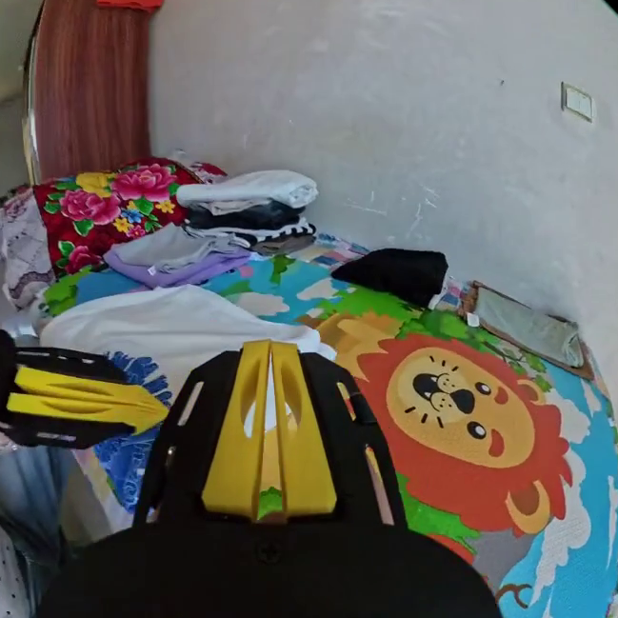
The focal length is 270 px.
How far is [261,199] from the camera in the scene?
780mm

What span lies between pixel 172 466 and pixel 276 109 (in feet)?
4.321

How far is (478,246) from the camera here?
841 millimetres

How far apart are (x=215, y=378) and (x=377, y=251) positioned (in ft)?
3.062

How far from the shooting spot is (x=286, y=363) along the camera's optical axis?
0.337 feet

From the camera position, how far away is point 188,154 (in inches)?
50.92

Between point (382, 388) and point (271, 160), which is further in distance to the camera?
point (271, 160)

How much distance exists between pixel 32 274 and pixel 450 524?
1104 millimetres

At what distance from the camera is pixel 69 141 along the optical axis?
946 millimetres

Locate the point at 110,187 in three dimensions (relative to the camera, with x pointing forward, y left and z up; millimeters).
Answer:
(872, 803, 549)

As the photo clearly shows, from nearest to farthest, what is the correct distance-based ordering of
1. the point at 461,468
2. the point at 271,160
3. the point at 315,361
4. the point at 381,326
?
1. the point at 315,361
2. the point at 461,468
3. the point at 381,326
4. the point at 271,160

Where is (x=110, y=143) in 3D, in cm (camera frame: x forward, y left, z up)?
(116.6, 112.8, 105.8)

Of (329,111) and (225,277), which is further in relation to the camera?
(329,111)

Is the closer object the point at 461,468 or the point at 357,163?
the point at 461,468

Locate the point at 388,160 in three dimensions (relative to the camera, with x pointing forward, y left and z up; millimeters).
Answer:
(890, -297, 538)

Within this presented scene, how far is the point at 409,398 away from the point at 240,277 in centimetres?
52.8

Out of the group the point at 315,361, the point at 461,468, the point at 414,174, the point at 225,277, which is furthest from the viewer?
the point at 414,174

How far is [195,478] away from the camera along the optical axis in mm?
54

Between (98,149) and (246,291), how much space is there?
148.1 centimetres

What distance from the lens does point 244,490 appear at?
0.178 feet

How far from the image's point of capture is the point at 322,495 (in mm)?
56

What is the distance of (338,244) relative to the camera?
3.540 ft

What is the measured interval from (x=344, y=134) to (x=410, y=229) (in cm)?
43.4
